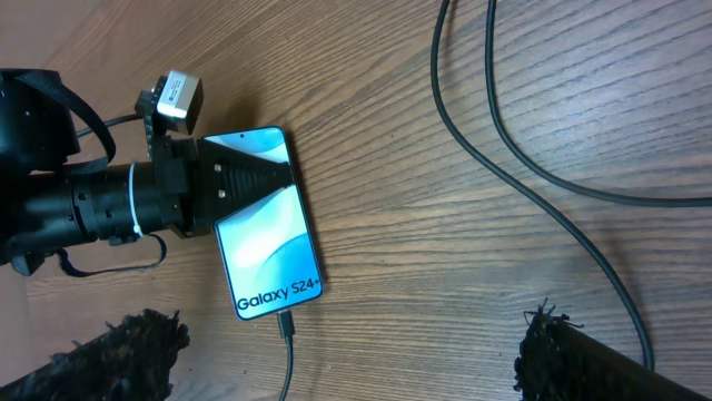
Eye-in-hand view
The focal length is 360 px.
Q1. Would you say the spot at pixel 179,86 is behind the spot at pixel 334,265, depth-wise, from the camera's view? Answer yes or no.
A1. no

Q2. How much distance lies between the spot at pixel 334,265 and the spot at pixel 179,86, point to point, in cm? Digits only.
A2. 19.5

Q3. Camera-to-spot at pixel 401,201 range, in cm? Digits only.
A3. 28.6

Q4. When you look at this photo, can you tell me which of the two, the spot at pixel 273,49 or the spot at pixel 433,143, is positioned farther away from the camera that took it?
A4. spot at pixel 273,49

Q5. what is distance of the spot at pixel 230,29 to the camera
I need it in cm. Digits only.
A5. 37.8

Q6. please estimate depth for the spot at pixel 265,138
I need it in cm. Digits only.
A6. 32.0

